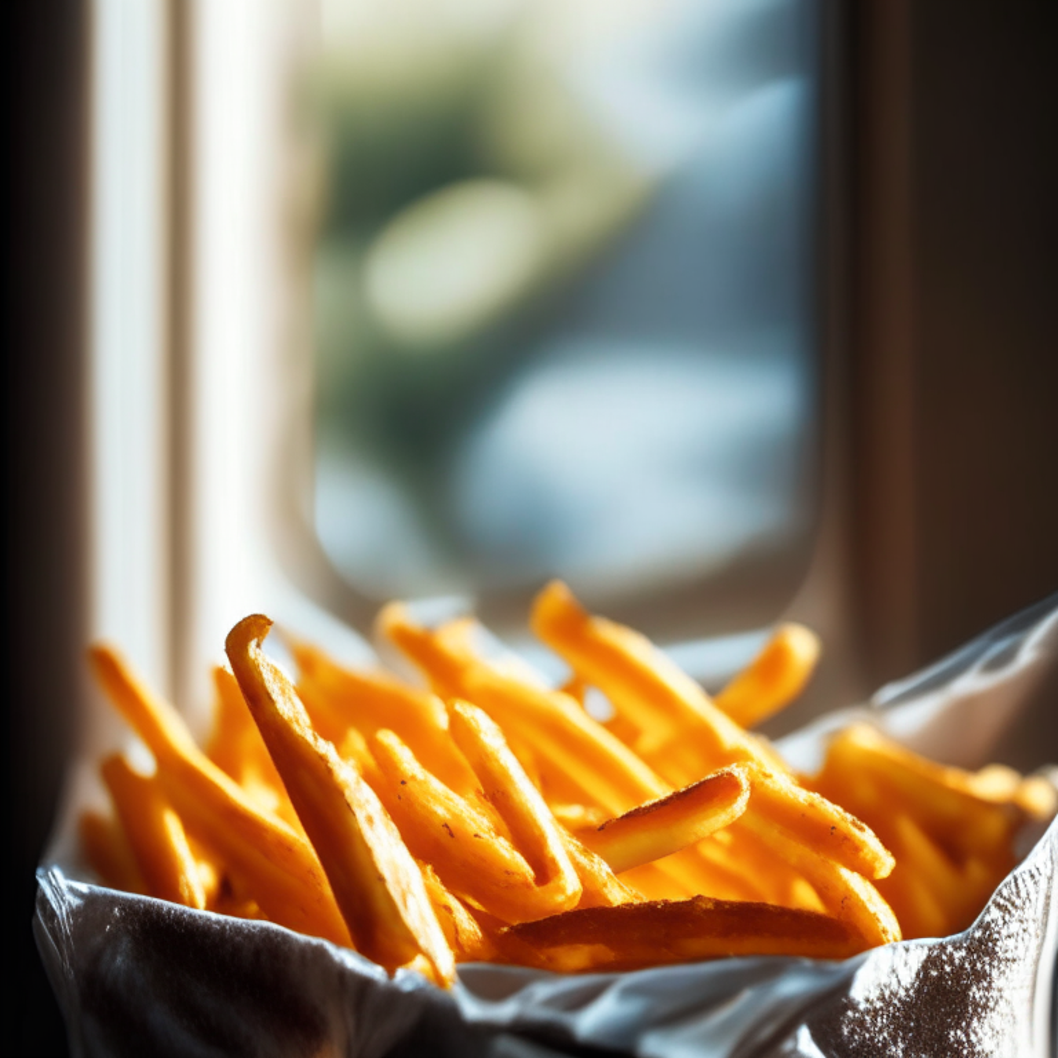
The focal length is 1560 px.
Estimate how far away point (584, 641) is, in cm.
36.7
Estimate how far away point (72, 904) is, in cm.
30.1
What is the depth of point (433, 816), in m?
0.283
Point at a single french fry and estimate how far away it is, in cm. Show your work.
Pixel: (682, 933)
Edges: (509, 933), (856, 930)
Size in pixels = √((856 - 509)² + (933 - 930)²) = 347 px
Real size ≈ 6.0 cm
Distance from the camera = focal length × real size / size in pixels = 1560 × 6.0 / 347 = 27.0 cm
